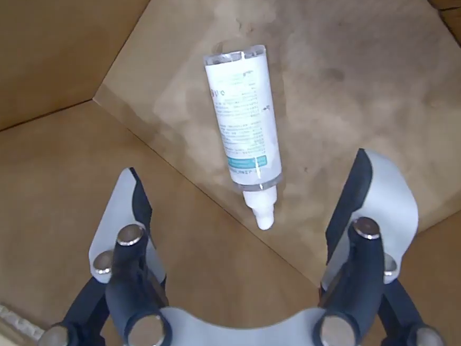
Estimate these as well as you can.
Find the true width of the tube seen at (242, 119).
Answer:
3.8 centimetres
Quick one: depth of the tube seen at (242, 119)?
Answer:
16.4 centimetres
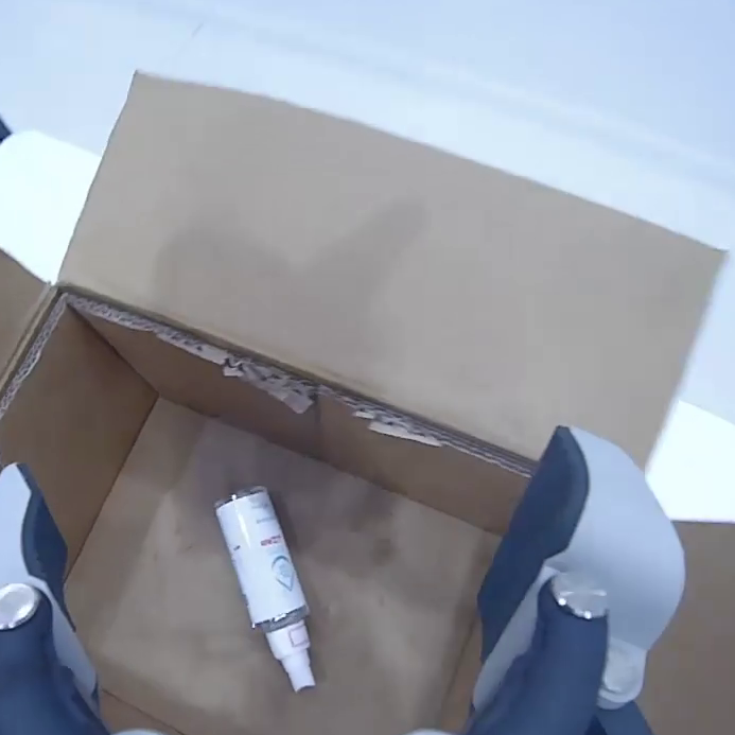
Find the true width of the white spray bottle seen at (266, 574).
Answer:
3.7 centimetres
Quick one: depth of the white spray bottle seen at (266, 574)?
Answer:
33.7 centimetres
